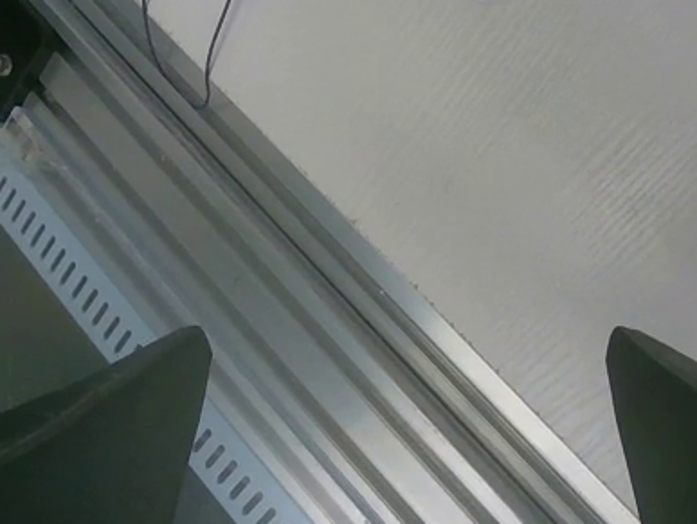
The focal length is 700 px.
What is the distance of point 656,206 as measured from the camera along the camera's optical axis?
28.3 centimetres

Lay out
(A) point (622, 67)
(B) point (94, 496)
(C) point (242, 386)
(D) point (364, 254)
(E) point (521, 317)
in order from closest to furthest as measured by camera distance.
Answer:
(B) point (94, 496), (A) point (622, 67), (E) point (521, 317), (D) point (364, 254), (C) point (242, 386)

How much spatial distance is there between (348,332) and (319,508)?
0.093 meters

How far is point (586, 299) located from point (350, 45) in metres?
0.166

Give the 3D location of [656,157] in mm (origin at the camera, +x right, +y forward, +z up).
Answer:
(128, 282, 44)

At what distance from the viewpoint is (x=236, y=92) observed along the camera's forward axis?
14.84 inches

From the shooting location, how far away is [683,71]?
276mm

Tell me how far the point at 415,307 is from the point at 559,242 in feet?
0.247

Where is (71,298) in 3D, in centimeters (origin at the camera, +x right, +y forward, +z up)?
(-16.5, 43.4, -2.2)

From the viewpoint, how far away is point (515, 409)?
314 mm

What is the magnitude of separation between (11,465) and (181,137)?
0.331 m

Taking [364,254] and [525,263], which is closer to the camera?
[525,263]

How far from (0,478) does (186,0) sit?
35.4cm

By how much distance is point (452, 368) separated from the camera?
32.8 centimetres

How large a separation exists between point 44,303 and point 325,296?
195 mm

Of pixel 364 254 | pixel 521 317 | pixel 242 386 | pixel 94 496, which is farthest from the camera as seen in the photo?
pixel 242 386

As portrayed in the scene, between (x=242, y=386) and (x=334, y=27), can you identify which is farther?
(x=242, y=386)

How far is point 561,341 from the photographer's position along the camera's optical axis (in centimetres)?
30.4

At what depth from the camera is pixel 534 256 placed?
12.11 inches

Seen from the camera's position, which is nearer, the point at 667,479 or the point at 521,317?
the point at 667,479

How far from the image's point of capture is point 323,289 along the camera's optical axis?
14.08 inches

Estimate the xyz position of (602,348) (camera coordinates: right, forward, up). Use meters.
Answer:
(0.110, 0.295, -0.038)

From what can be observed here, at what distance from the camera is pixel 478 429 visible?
323mm
